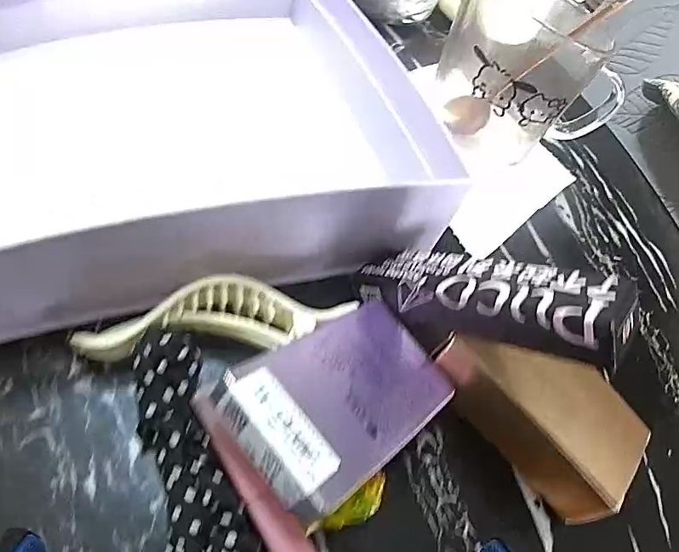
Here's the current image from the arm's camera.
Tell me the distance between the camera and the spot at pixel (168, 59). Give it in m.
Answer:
0.291 m
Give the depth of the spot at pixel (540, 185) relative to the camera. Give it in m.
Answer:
0.316 m
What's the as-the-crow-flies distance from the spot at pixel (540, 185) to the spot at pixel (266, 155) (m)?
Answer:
0.173 m
